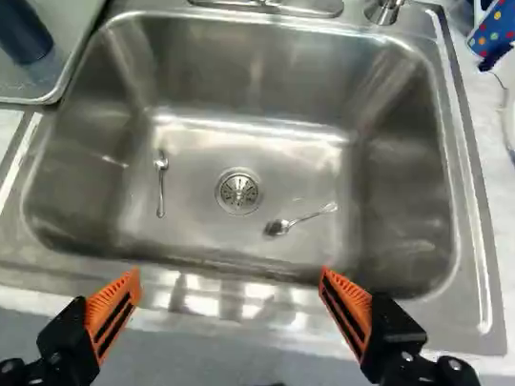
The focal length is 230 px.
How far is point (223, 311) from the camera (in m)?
0.251
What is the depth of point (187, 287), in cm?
25.7
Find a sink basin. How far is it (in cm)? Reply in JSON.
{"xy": [209, 189], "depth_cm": 51.7}
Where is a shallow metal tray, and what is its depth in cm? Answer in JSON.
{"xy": [58, 76], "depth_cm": 32.8}
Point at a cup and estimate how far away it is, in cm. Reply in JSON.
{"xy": [8, 24], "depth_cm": 28.7}
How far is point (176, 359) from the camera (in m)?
1.009
